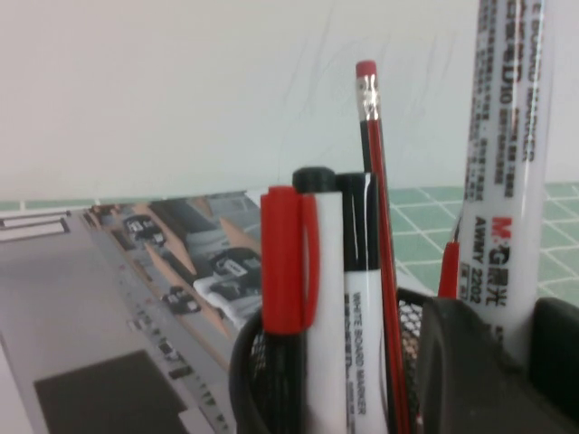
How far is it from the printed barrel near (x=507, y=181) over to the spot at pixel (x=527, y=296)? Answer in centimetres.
2.3 cm

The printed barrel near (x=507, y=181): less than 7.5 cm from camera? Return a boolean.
false

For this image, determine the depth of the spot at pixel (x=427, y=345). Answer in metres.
0.103 m

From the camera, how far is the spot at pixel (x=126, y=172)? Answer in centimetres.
39.3 cm

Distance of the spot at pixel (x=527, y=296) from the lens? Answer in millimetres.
111 mm

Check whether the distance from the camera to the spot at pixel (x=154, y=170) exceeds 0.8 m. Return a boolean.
false

